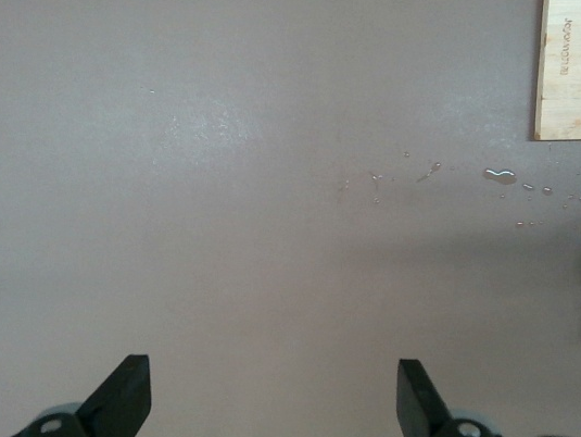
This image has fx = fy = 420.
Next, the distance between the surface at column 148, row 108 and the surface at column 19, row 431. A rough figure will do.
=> Roughly 54 cm
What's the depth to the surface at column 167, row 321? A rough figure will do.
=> Roughly 63 cm
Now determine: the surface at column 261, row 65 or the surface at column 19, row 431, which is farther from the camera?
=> The surface at column 19, row 431
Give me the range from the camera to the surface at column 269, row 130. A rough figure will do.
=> Roughly 58 cm
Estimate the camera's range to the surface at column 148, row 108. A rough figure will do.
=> Roughly 58 cm
